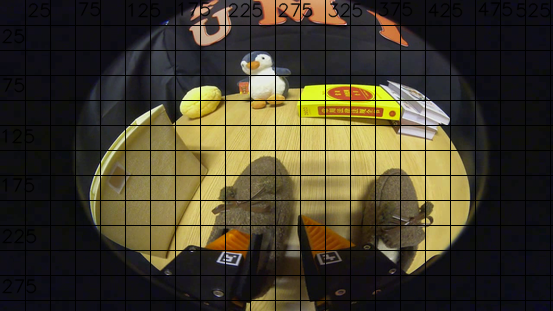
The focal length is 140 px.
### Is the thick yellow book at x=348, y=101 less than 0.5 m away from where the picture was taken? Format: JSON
{"result": true}

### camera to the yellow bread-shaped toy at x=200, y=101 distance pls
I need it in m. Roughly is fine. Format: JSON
{"result_m": 0.39}

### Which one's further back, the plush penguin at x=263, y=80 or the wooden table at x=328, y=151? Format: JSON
{"result": "plush penguin"}

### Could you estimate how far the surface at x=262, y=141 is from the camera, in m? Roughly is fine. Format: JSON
{"result_m": 0.31}

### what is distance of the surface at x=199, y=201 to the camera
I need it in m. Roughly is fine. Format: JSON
{"result_m": 0.22}

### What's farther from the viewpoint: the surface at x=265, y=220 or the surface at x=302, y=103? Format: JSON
{"result": "surface at x=302, y=103"}

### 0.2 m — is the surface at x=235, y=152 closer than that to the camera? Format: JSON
{"result": false}

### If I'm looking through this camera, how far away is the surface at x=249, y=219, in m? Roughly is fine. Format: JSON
{"result_m": 0.11}

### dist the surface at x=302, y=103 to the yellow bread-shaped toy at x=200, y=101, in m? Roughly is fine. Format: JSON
{"result_m": 0.35}

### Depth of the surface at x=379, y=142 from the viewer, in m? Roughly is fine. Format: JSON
{"result_m": 0.25}

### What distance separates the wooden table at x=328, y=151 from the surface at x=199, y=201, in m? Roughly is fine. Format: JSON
{"result_m": 0.27}

